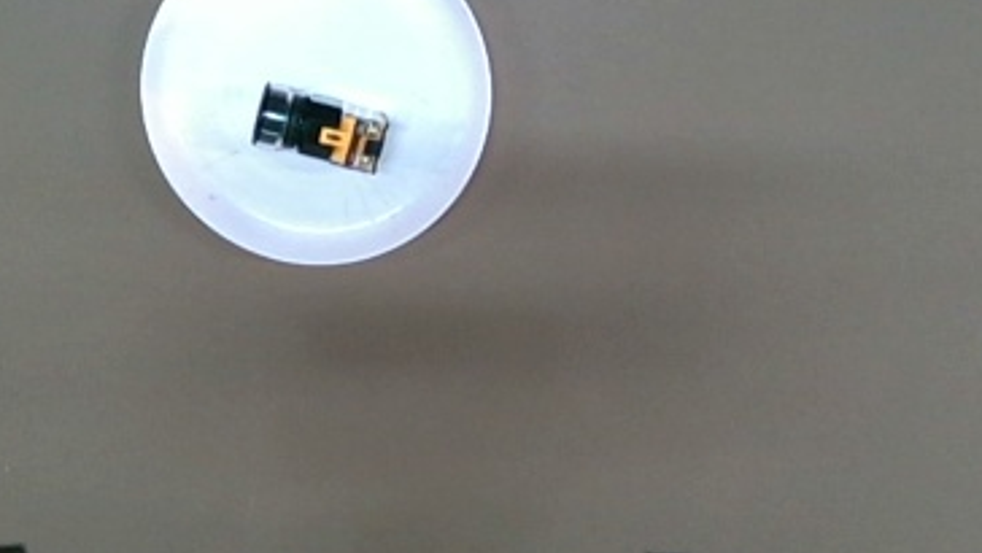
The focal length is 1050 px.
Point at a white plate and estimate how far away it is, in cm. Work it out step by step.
Position in the image: (319, 6)
Endpoints: (141, 90), (489, 90)
Span in pixels = 489 - 141 = 348 px
Physical span ≈ 18.3 cm
Distance = focal length · physical span / span in pixels = 1050 · 18.3 / 348 = 55.2 cm
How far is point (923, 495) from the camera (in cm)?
60.7
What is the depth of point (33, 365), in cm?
60.3
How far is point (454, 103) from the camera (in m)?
0.556
